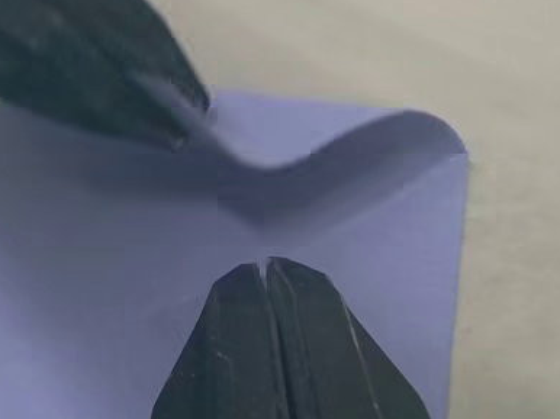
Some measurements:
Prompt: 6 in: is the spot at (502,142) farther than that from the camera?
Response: no

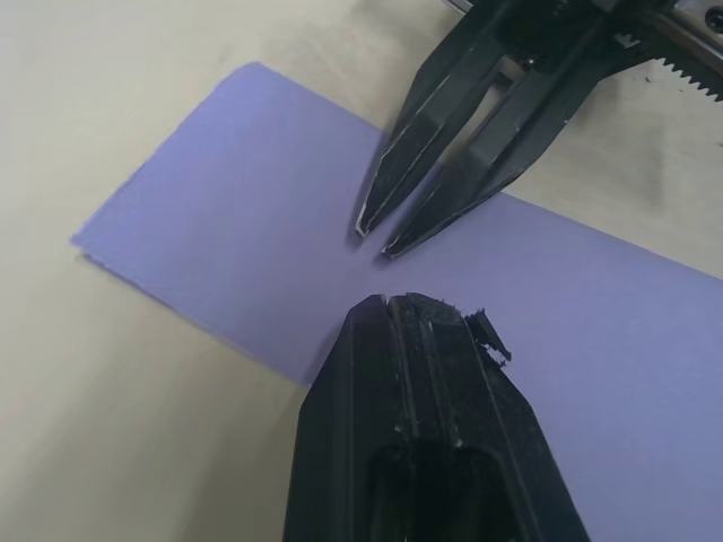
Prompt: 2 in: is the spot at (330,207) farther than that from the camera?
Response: yes

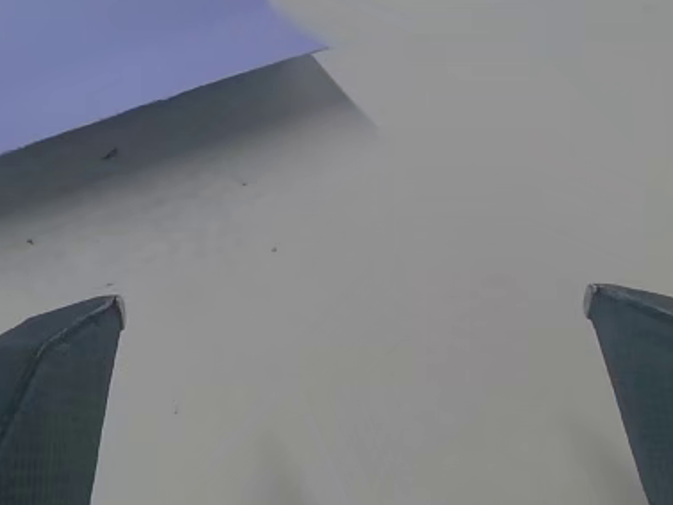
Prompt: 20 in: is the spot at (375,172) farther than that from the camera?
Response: no

